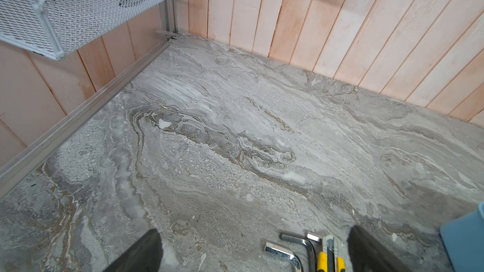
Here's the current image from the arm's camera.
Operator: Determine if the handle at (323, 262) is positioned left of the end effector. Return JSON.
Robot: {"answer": false}
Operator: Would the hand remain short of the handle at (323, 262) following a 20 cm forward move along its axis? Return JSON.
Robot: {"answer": false}
